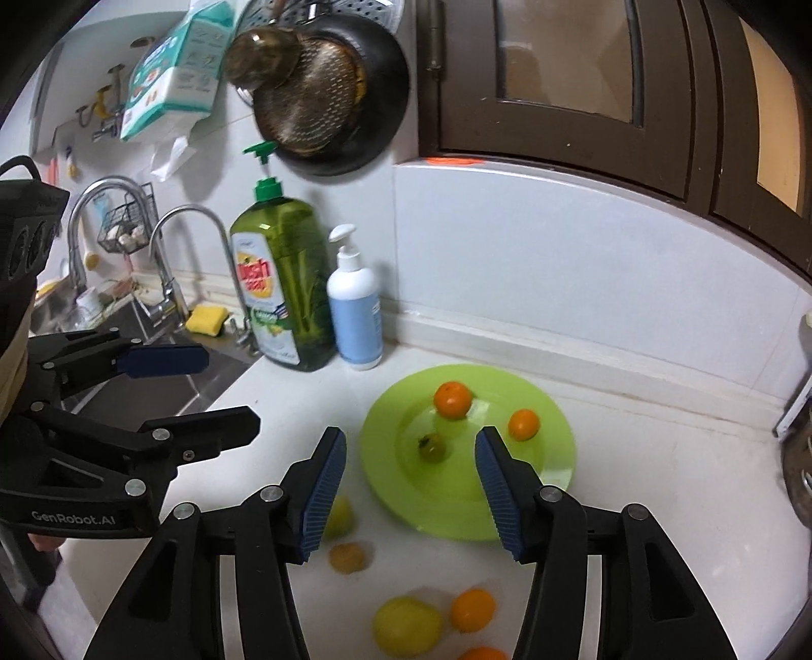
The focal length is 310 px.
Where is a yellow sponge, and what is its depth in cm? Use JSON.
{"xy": [207, 319], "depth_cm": 51.3}
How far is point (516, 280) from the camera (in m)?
0.35
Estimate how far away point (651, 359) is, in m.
0.33
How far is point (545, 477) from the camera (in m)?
0.26
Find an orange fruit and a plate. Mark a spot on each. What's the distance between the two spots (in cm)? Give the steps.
Orange fruit: at (452, 397), depth: about 32.2 cm
Plate: at (441, 498), depth: about 26.1 cm
Gap across the image: about 8.6 cm
Depth gap = 32.2 - 26.1 = 6.1 cm
Straight-line distance = sqrt(gap across the image^2 + depth gap^2) = sqrt(8.6^2 + 6.1^2) = 10.5 cm
